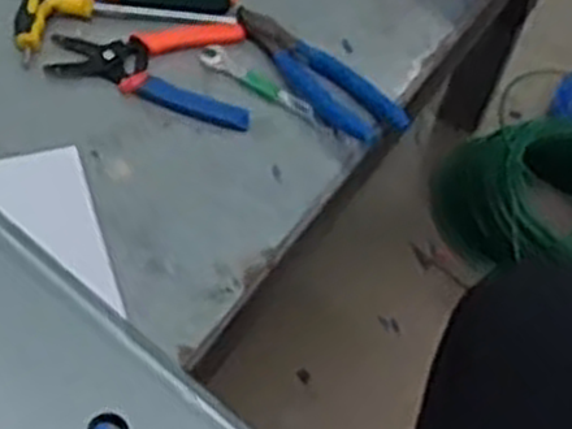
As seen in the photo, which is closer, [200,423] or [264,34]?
[200,423]

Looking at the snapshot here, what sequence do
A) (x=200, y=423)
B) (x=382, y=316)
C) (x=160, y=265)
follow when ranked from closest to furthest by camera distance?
1. (x=200, y=423)
2. (x=160, y=265)
3. (x=382, y=316)

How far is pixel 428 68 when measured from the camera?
820mm

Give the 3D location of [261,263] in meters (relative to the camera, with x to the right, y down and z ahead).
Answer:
(-0.016, 0.031, 0.670)

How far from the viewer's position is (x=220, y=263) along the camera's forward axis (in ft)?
2.18

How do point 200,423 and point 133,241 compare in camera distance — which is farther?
point 133,241

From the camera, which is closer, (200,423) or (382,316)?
(200,423)

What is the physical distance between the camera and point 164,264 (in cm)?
65.5

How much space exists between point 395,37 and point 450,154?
56.3cm

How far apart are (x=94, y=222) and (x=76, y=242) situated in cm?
2.0

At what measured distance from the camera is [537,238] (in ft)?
3.96

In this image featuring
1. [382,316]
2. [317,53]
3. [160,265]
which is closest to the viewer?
[160,265]

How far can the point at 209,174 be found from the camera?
0.71 m

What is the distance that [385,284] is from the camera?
1.24 metres

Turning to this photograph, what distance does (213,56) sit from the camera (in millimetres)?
783

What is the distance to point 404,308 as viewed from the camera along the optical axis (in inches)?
48.33

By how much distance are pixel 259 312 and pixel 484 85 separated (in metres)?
0.48

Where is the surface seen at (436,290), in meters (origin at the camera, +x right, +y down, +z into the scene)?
(0.174, 0.088, 1.258)

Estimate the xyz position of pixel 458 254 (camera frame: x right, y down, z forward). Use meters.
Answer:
(0.204, 0.046, 1.286)

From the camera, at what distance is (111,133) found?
2.355ft

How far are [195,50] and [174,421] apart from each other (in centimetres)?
35.9

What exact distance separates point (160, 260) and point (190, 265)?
1.9cm
